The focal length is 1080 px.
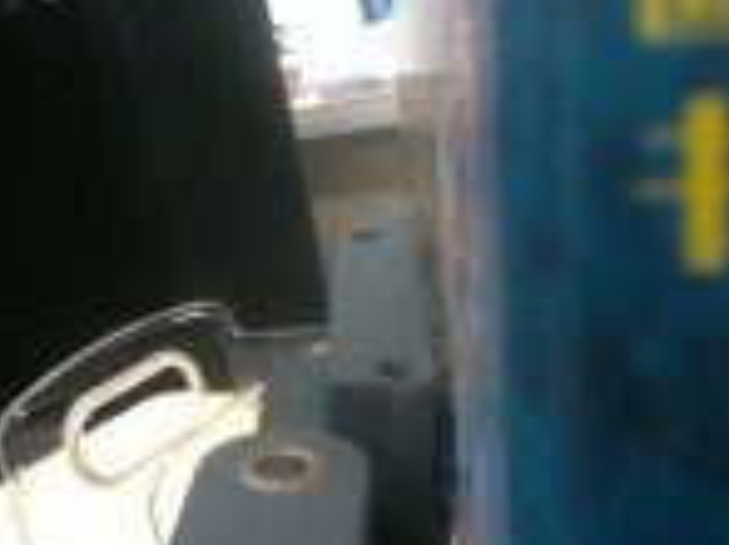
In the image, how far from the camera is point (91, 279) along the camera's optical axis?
1794 millimetres

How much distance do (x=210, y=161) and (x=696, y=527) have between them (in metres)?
1.747

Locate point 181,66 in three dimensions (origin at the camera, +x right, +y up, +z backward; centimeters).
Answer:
(-29.3, 33.1, -171.8)

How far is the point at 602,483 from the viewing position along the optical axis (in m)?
0.041

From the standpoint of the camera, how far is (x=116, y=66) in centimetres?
171.1

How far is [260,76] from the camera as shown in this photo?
171.0 centimetres

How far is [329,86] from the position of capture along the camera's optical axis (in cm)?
218.5

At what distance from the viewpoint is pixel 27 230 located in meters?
1.707

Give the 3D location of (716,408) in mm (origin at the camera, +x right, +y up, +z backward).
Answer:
(13, -5, -40)

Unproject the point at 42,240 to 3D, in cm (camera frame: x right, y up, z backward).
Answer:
(-51.4, 5.3, -172.7)

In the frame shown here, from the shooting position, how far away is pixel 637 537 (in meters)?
0.041

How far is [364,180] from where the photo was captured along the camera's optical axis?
82.03 inches

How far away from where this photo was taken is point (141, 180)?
175.3 cm
